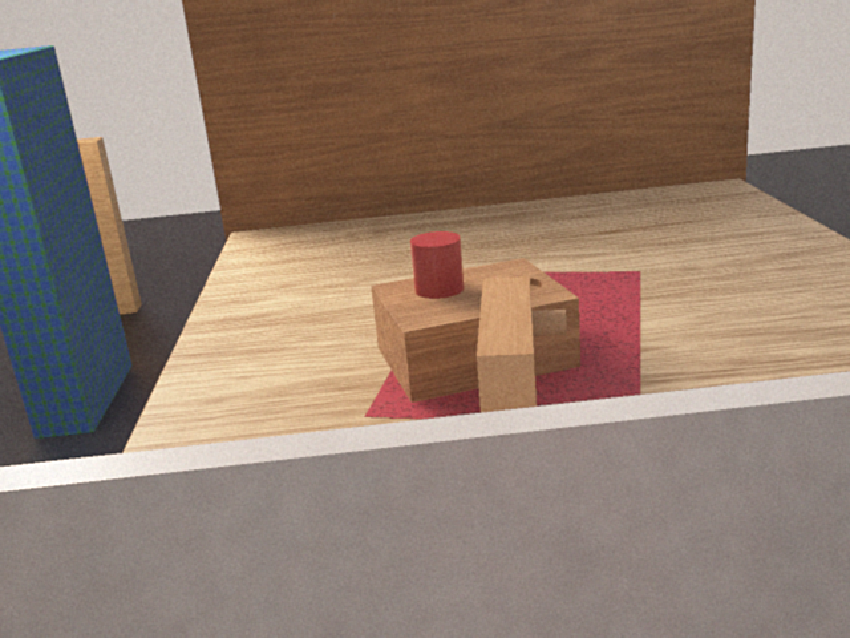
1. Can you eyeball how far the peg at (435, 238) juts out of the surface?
5.6 cm.
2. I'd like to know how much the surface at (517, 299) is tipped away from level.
0°.
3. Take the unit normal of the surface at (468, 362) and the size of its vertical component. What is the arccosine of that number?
90°.
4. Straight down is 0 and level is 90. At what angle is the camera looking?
68°.
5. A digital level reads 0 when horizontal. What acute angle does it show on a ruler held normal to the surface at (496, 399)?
0°.
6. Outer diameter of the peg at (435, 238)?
5.2 cm.
